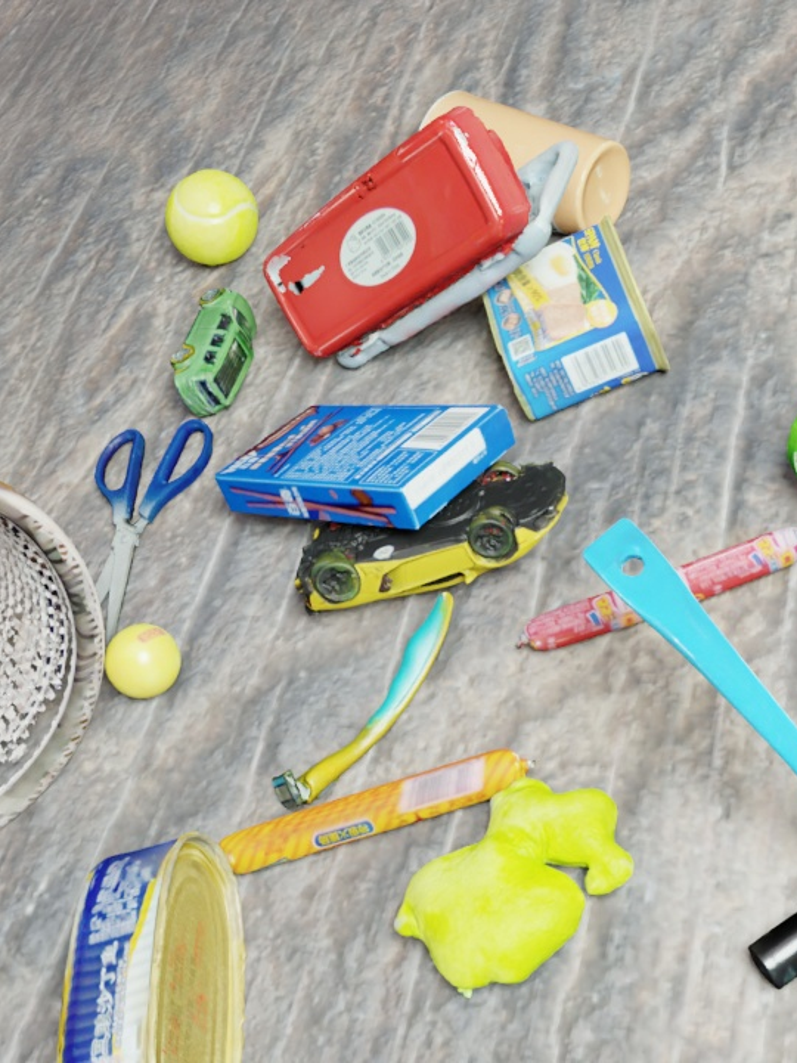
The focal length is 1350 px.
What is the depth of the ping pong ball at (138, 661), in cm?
73.2
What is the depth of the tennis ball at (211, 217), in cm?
95.5
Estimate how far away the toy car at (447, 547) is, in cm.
70.4
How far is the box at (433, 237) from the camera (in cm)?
78.8
